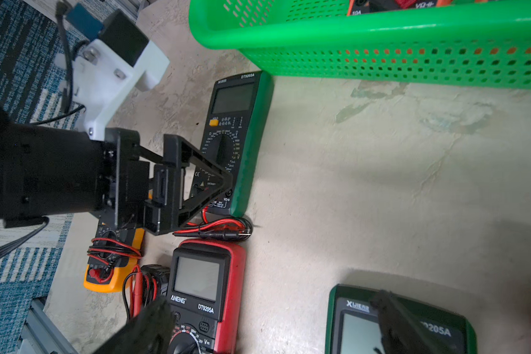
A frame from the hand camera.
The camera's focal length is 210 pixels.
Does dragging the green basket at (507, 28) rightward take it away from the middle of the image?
yes
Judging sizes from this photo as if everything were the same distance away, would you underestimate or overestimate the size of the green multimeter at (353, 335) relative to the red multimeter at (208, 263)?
overestimate
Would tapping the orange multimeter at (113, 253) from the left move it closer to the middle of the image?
yes
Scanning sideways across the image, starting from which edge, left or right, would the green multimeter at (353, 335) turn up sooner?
right
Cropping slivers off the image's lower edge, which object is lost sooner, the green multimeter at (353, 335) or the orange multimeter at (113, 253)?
the green multimeter
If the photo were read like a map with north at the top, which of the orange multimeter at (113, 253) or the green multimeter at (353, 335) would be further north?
the orange multimeter
